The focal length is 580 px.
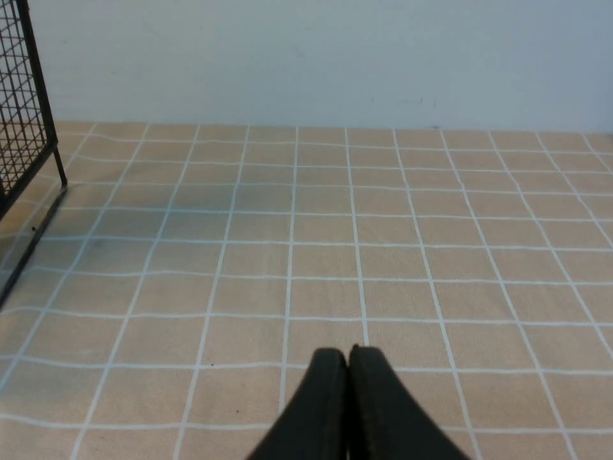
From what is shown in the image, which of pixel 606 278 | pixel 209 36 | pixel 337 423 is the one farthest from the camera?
pixel 209 36

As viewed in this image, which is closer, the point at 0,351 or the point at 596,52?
the point at 0,351

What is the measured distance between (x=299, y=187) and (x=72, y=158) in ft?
0.67

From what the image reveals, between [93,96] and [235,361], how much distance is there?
0.35 metres

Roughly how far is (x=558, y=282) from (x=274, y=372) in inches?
8.21

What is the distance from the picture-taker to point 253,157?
53.2 centimetres

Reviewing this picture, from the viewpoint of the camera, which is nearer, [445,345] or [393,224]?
[445,345]

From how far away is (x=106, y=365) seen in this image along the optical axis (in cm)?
32.2

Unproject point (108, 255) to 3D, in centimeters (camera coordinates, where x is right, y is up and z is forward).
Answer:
(-13.6, -1.7, 40.5)

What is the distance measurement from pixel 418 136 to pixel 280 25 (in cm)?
17.2

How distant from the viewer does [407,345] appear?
0.34m

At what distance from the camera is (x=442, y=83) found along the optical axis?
557 millimetres

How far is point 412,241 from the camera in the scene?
1.403 feet

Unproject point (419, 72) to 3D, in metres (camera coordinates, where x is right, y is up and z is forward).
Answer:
(0.107, 0.150, 0.551)

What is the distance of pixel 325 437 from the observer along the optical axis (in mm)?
80

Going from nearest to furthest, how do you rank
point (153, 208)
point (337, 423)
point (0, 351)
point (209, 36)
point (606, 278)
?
point (337, 423) < point (0, 351) < point (606, 278) < point (153, 208) < point (209, 36)

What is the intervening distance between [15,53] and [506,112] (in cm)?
45.9

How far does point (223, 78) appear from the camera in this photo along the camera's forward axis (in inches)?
21.83

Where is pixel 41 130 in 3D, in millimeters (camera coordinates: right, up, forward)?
(-224, 84, 505)

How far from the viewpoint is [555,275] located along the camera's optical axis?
1.304 feet

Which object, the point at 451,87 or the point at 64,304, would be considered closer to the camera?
the point at 64,304

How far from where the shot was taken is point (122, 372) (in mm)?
318

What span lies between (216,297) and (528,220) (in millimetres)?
254
